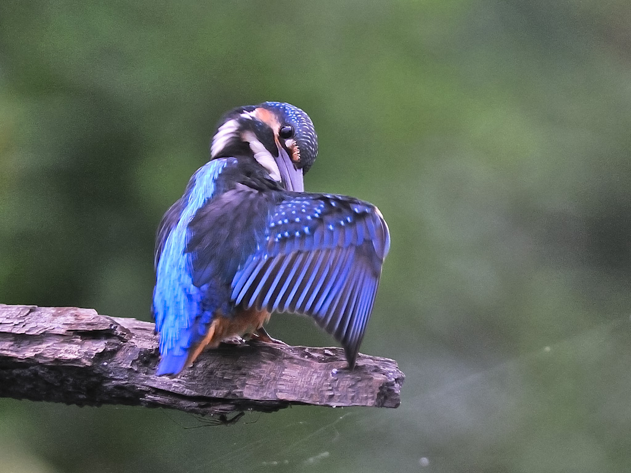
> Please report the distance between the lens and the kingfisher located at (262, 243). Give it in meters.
0.430 m from the camera.
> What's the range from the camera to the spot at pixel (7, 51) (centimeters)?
Its depth is about 59.3 cm.
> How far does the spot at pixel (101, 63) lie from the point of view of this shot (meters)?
0.595 m or so.
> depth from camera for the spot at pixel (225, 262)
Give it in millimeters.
Estimated at 430 mm.
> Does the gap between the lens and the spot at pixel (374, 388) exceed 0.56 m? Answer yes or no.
No.
